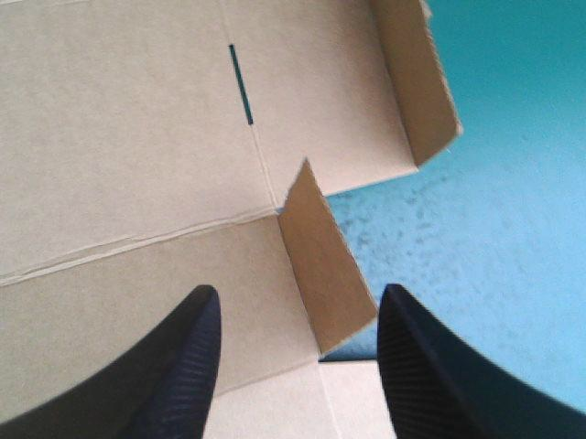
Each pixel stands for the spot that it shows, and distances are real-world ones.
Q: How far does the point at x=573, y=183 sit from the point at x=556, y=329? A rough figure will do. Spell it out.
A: eleven centimetres
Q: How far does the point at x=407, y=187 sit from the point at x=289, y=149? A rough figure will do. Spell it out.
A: nine centimetres
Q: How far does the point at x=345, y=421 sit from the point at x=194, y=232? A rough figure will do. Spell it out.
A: fifteen centimetres
